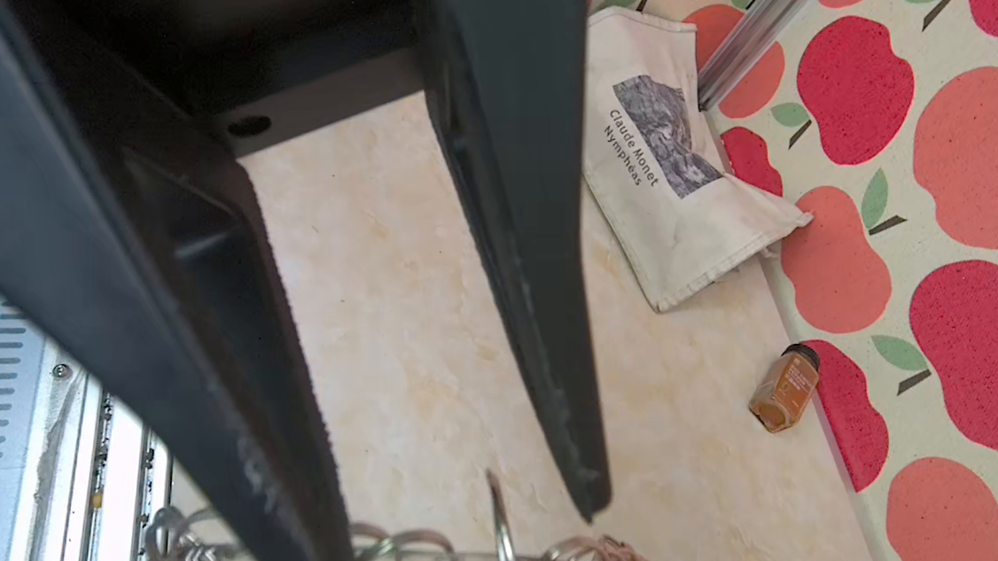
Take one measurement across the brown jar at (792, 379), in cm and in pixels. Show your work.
True span ≈ 11.4 cm
Edges: (764, 426), (812, 348)
Apparent span = sqrt((812 - 764)^2 + (426 - 348)^2) = 92 px
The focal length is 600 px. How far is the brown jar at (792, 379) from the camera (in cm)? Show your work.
Depth = focal length * true span / apparent span = 600 * 11.4 / 92 = 74.3 cm
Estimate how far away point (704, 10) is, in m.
0.859
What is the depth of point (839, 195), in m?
0.776
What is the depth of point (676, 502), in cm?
61.0
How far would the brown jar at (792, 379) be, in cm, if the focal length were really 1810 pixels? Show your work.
Depth = focal length * true span / apparent span = 1810 * 11.4 / 92 = 224.3 cm
